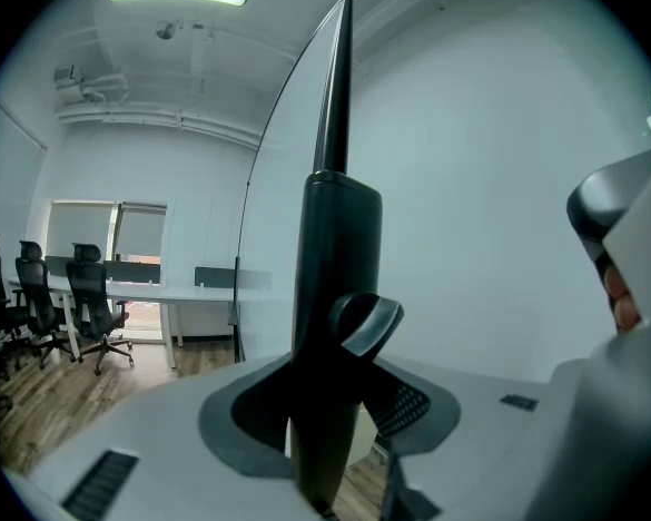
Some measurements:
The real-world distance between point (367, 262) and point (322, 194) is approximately 1.4 in.
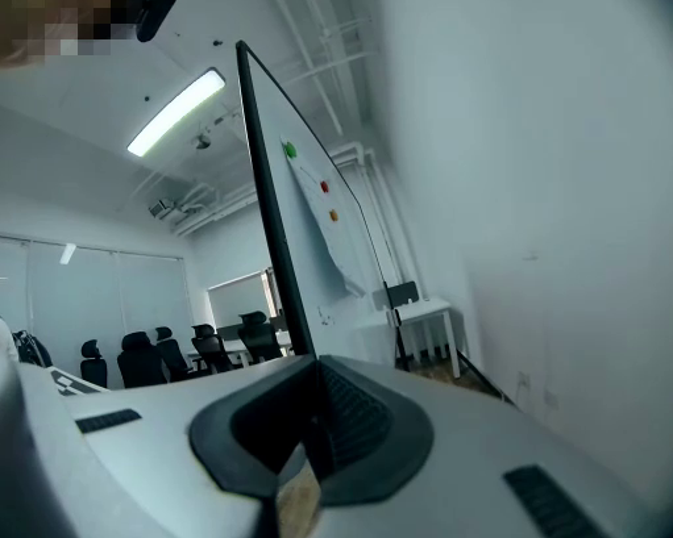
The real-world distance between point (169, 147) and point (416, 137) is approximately 123.0 in.
